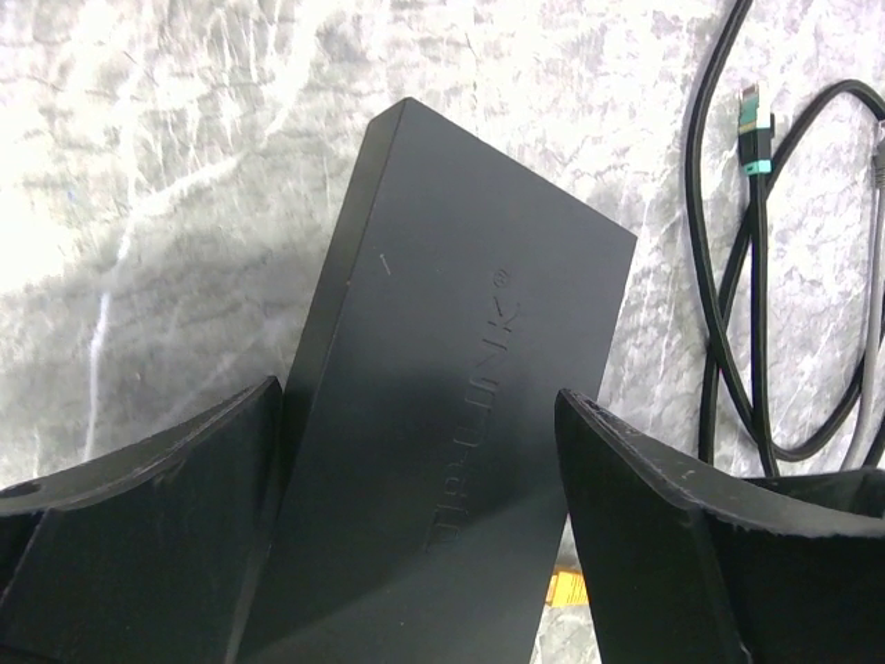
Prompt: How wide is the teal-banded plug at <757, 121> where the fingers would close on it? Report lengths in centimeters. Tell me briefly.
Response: The true width of the teal-banded plug at <757, 121> is 1.5 centimetres.

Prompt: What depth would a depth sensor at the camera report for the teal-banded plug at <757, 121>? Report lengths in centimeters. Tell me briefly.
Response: From where the picture was taken, the teal-banded plug at <757, 121> is about 25.6 centimetres away.

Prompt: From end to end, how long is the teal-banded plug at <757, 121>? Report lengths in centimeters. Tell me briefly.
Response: The estimated length of the teal-banded plug at <757, 121> is 4.3 centimetres.

